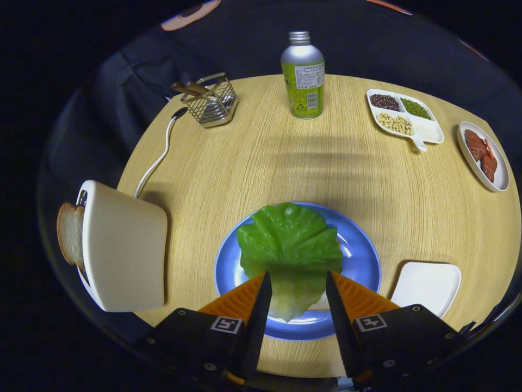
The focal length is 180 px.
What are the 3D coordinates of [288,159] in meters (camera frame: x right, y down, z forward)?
(0.041, -0.067, 0.270)

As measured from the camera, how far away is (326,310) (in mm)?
167

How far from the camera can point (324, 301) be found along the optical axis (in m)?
0.169

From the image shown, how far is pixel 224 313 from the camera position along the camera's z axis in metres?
0.081

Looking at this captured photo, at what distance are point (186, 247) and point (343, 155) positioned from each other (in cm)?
29.9

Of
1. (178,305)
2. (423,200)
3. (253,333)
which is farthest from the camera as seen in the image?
(178,305)

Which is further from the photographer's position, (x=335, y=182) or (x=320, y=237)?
(x=335, y=182)

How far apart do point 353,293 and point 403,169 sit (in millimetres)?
235

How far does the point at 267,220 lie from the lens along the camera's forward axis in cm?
20.6

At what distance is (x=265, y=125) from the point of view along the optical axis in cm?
31.1

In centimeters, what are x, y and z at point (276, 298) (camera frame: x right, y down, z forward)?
(1.2, 13.6, 17.6)

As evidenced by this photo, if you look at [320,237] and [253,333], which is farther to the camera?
[320,237]

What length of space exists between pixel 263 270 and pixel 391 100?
0.427m

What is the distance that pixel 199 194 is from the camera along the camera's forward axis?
290mm

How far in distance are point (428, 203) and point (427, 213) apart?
0.021 meters

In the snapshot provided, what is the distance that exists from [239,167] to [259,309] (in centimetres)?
23.9

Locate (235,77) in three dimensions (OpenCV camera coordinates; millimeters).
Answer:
(-125, -492, 508)

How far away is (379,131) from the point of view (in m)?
0.243

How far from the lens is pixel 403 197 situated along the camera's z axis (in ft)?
0.642

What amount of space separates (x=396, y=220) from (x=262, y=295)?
0.205m

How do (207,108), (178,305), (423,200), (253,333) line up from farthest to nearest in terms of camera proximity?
(207,108) → (178,305) → (423,200) → (253,333)

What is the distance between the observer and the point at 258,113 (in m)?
0.331

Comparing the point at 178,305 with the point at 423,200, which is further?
the point at 178,305
